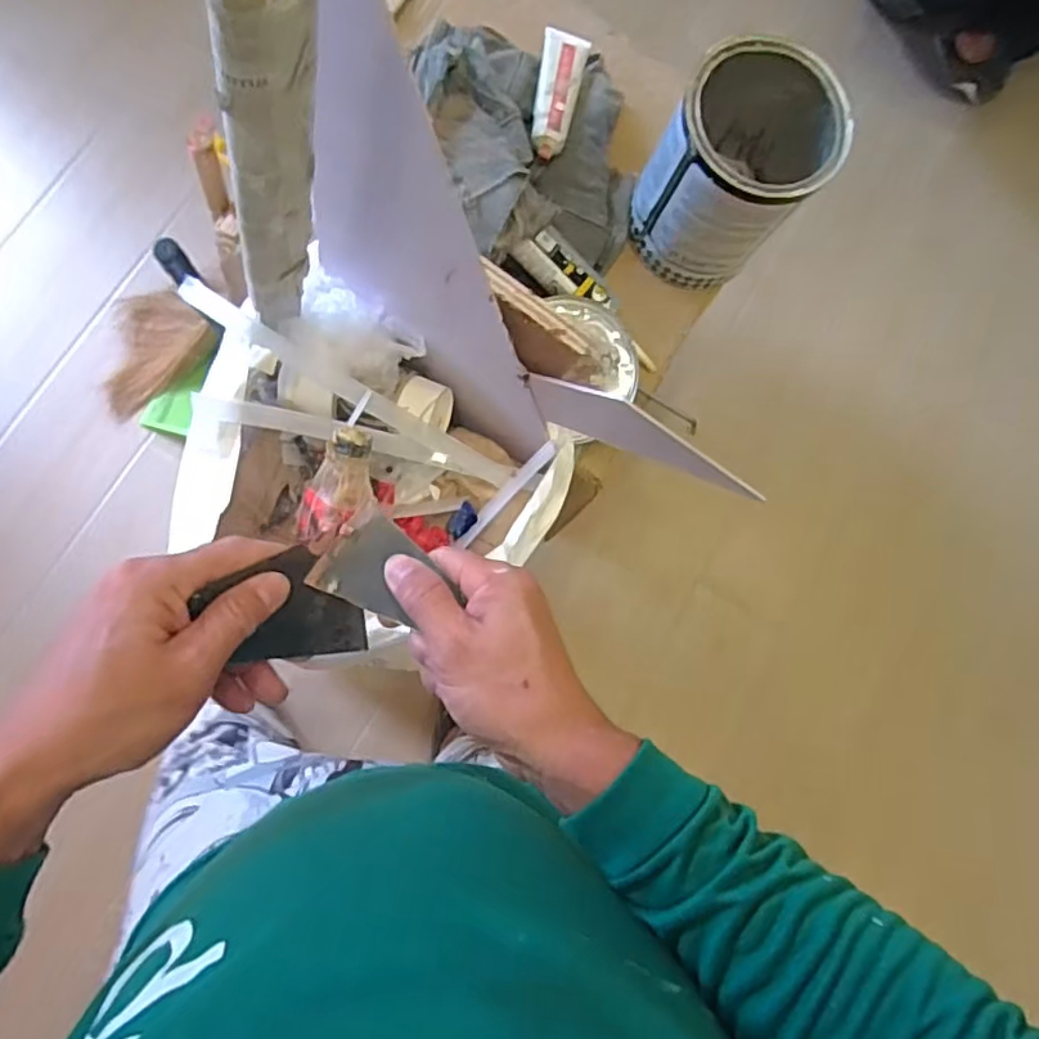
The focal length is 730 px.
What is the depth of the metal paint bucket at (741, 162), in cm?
75.6
